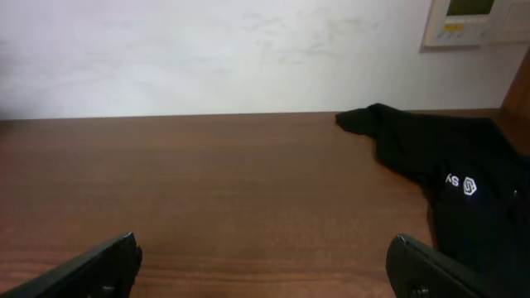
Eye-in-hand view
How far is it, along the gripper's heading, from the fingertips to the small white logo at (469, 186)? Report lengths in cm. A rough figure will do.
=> 22 cm
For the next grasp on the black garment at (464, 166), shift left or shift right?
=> Right
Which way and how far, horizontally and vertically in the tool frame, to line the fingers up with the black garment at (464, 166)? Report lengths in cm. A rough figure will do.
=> Right 27 cm; down 10 cm
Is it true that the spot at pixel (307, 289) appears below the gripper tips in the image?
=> Yes
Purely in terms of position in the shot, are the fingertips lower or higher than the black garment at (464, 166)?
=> Lower
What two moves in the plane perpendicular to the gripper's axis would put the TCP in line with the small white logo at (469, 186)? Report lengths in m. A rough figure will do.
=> Right 0.26 m; down 0.11 m
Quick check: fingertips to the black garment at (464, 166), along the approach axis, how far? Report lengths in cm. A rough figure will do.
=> 25 cm
